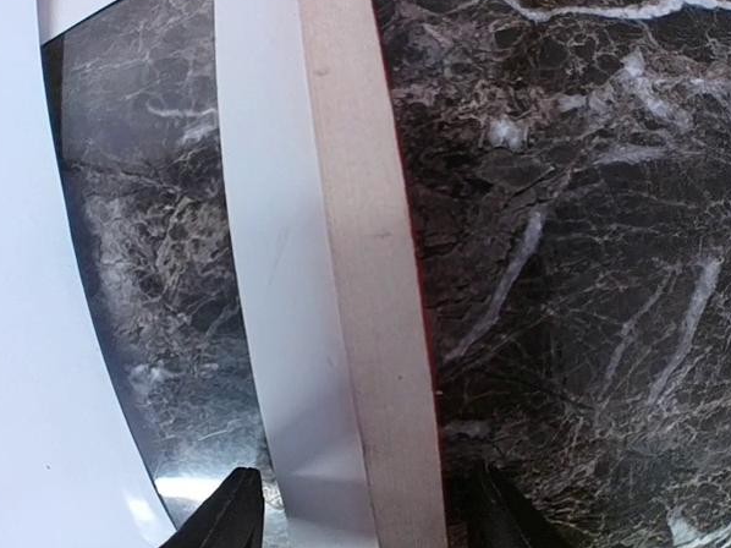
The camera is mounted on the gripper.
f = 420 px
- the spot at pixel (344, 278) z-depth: 9 cm
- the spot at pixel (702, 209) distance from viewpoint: 8 cm
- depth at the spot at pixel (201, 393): 11 cm
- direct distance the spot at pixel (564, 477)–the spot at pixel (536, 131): 9 cm
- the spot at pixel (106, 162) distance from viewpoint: 11 cm
